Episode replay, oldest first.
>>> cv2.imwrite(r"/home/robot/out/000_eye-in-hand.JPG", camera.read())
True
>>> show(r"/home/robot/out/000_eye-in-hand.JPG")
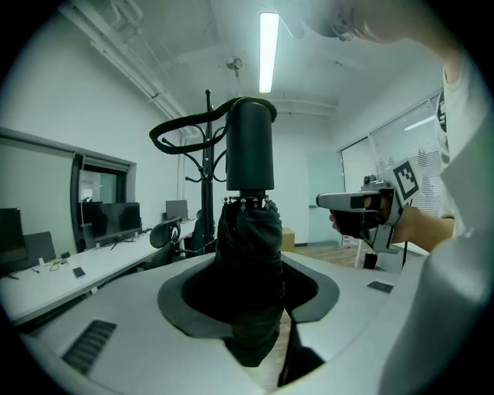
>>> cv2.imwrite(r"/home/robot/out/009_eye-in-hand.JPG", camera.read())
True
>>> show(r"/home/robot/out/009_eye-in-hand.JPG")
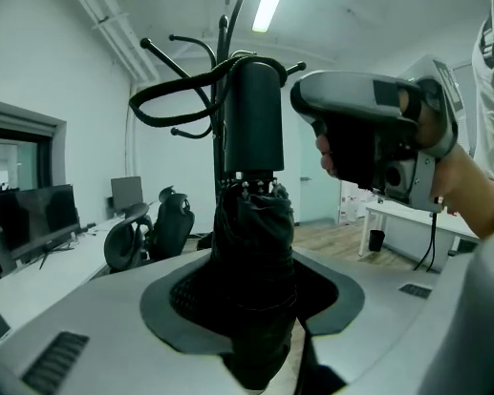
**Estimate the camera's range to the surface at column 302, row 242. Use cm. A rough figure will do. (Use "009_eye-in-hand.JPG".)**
245 centimetres

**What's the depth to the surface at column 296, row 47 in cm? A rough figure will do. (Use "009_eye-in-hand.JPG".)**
183 centimetres

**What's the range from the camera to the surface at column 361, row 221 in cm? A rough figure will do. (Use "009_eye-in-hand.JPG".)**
291 centimetres

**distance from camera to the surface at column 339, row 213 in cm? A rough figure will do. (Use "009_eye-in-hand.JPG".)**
299 centimetres

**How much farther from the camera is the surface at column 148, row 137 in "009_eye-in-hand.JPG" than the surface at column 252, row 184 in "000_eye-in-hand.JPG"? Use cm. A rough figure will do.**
206 centimetres

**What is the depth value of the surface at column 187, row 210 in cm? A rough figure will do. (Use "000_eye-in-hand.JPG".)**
253 centimetres

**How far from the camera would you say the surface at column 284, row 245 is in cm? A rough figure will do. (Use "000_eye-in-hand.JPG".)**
224 centimetres

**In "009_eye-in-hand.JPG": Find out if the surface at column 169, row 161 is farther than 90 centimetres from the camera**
Yes

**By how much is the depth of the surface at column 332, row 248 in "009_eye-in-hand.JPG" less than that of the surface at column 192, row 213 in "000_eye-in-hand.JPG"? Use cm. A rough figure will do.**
66 centimetres

